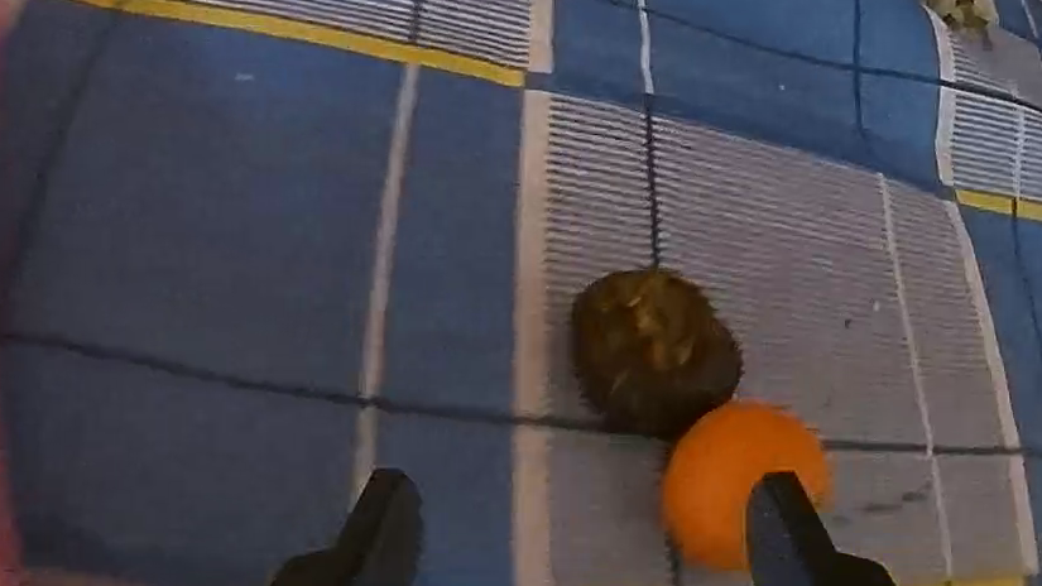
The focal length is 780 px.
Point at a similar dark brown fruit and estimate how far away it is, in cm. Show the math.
Pixel: (656, 356)
Opposite edges: (585, 397), (709, 304)
Span in pixels = sqrt((709 - 585)^2 + (397 - 304)^2) = 155 px
Actual span: about 3.9 cm
Distance = focal length * actual span / span in pixels = 780 * 3.9 / 155 = 19.6 cm
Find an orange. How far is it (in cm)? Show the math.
Pixel: (748, 441)
Opposite edges: (672, 536), (804, 426)
Span in pixels = sqrt((804 - 672)^2 + (536 - 426)^2) = 172 px
Actual span: about 3.9 cm
Distance = focal length * actual span / span in pixels = 780 * 3.9 / 172 = 17.7 cm
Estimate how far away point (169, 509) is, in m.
0.147
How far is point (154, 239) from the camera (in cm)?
17.2
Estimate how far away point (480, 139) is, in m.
0.222
